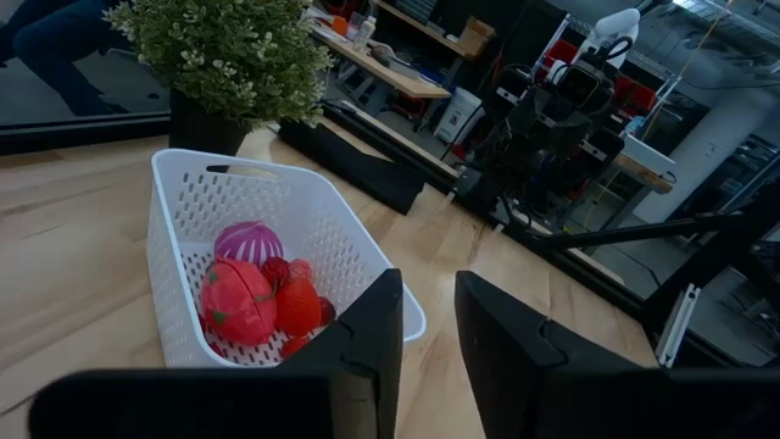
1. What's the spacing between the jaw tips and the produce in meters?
about 0.187 meters
